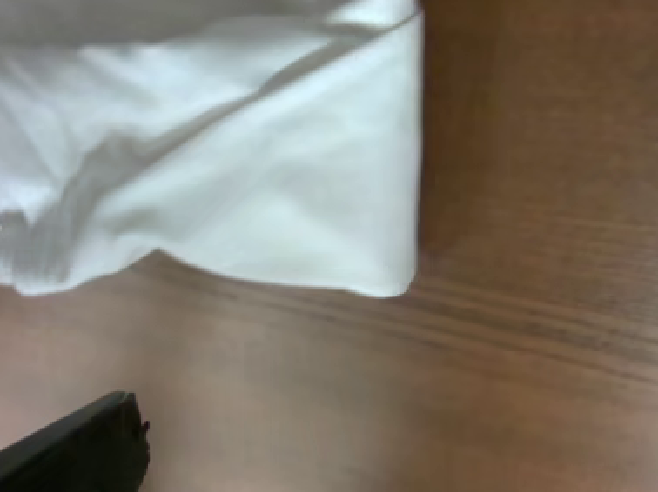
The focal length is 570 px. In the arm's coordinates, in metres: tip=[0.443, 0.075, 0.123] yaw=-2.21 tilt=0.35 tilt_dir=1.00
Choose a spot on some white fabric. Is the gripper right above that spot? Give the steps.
White fabric: pixel (129, 99)
Where the gripper would land: (531, 165)
Gap right in the image: about -0.157 m
Gap up in the image: about 0.015 m
Image right, in the arm's axes = (cos(yaw), sin(yaw)) = (cos(-2.21), sin(-2.21)) = (-0.597, -0.803)
Image up, in the arm's axes = (-sin(yaw), cos(yaw)) = (0.803, -0.597)
Move = gap right * image right + gap up * image up = -0.157 * (-0.597, -0.803) + 0.015 * (0.803, -0.597) = (0.106, 0.117) m
Target = tip + move = (0.443, 0.075) + (0.106, 0.117) = (0.549, 0.192) m
Length of the move = sqrt(0.106^2 + 0.117^2) = 0.158 m
Lined up (within 0.02 m)? 0.158 >= 0.02, so no
